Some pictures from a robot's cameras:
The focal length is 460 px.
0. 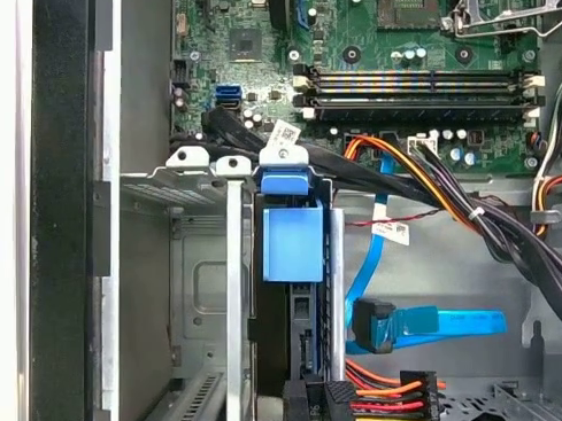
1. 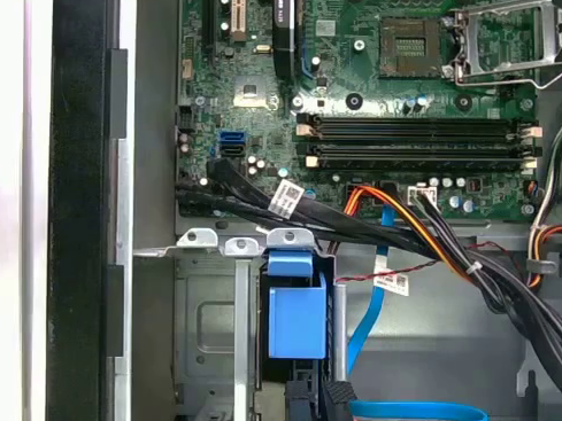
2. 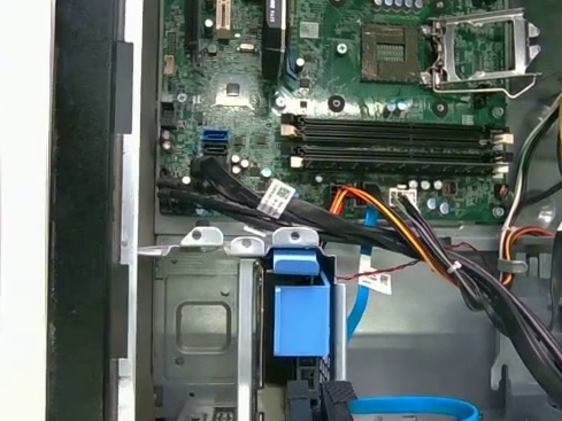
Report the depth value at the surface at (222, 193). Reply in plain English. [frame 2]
Roughly 26.1 centimetres.

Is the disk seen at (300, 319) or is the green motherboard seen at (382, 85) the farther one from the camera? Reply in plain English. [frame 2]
Probably the green motherboard.

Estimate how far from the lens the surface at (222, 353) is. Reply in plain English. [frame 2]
Maybe 31.5 centimetres.

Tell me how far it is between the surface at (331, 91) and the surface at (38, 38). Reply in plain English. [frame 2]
Roughly 20.9 centimetres.

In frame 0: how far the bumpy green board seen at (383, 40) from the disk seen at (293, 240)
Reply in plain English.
My estimate is 20.3 centimetres.

